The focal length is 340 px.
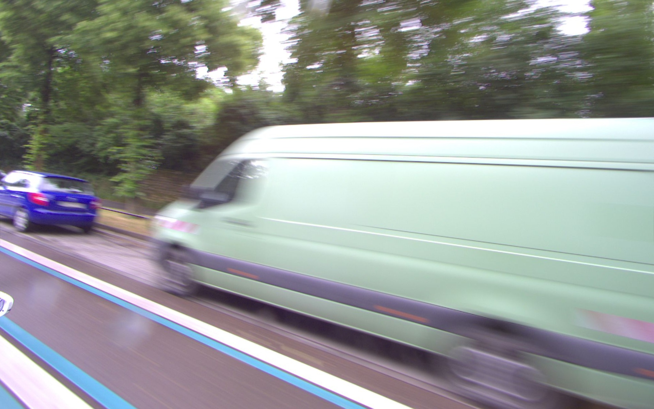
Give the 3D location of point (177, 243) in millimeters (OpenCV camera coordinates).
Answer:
(-2380, 460, 5299)

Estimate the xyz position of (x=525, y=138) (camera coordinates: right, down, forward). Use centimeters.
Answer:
(181, -67, 309)

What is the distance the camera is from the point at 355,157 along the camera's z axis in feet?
12.6

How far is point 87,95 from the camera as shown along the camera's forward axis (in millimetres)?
18949

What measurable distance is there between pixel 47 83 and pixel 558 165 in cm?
1997

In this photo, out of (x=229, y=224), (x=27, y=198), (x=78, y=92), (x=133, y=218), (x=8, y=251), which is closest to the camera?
(x=229, y=224)

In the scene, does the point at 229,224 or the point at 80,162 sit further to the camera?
the point at 80,162

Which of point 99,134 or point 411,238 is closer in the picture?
point 411,238

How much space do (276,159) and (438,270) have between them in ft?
7.82

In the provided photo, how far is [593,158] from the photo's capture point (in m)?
2.81

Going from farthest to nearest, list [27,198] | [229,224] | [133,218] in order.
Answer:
[133,218] → [27,198] → [229,224]

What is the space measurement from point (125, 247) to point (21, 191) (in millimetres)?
3037

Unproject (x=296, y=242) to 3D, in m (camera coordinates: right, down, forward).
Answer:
(-0.38, 0.33, 3.99)

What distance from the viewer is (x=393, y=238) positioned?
3431mm

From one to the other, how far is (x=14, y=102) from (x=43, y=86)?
32.1ft

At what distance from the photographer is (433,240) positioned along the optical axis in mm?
3272

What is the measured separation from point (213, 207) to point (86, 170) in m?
28.9

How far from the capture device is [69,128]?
80.4 feet

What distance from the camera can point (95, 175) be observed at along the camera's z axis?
23448mm

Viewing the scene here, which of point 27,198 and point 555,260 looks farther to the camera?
point 27,198

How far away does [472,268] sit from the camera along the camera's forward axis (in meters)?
3.08

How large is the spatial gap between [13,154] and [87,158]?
15752mm

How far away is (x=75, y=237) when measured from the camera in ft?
28.9
